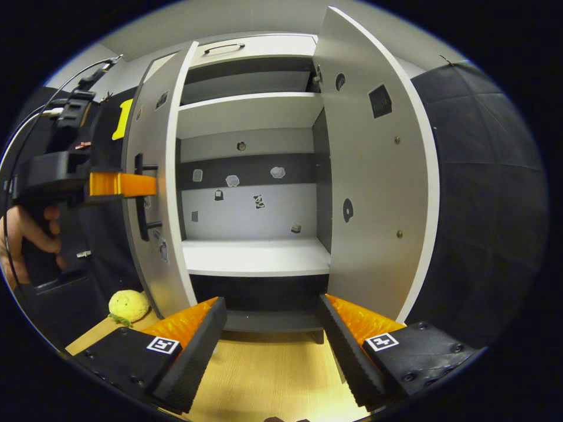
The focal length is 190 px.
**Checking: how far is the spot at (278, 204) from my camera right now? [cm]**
64.2

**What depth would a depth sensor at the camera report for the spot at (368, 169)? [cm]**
21.2

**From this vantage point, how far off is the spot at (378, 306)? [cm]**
17.2

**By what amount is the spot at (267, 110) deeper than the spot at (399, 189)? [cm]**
30.2

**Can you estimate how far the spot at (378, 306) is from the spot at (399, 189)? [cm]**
15.1

